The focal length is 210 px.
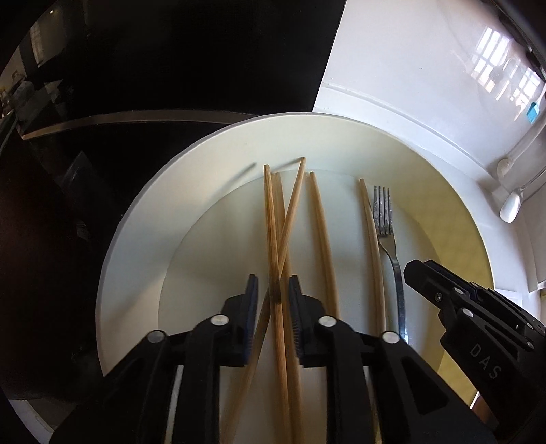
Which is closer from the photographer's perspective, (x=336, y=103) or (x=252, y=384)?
(x=252, y=384)

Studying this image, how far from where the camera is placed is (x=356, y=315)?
0.455 feet

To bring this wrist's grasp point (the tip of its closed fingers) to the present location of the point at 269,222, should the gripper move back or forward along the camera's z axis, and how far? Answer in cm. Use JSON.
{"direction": "forward", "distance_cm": 2.1}

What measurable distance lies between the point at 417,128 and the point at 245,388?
0.410 metres

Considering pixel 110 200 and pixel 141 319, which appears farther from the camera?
pixel 110 200

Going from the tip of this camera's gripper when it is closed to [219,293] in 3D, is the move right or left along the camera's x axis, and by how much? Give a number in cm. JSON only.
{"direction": "left", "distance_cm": 3.6}

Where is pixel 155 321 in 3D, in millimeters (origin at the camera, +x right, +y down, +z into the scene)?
(-79, 63, 115)

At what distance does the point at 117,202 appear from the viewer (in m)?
0.149

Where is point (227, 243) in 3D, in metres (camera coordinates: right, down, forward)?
(-0.033, 0.011, 0.149)

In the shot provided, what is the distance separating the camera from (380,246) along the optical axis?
163 millimetres

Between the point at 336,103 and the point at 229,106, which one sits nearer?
the point at 229,106

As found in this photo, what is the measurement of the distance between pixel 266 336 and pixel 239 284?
40 millimetres

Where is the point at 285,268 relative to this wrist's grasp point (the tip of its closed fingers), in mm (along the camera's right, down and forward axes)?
(9, -7, 12)

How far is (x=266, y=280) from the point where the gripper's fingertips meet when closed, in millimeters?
12

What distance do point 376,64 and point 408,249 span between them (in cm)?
25.2

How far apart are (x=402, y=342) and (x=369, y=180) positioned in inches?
6.31

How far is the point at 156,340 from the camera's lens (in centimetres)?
6.3

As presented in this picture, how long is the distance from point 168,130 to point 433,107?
405 millimetres

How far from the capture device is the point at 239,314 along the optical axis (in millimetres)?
85

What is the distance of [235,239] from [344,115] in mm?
267

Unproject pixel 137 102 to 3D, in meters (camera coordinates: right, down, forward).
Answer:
(-0.196, -0.183, 0.215)

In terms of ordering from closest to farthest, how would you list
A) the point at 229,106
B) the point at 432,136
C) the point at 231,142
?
the point at 231,142 < the point at 229,106 < the point at 432,136

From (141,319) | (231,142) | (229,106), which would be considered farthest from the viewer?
(229,106)

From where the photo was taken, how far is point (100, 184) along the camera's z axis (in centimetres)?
14.4

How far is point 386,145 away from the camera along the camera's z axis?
153 millimetres

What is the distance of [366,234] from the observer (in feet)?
0.548

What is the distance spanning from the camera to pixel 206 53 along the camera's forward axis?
16.0 cm
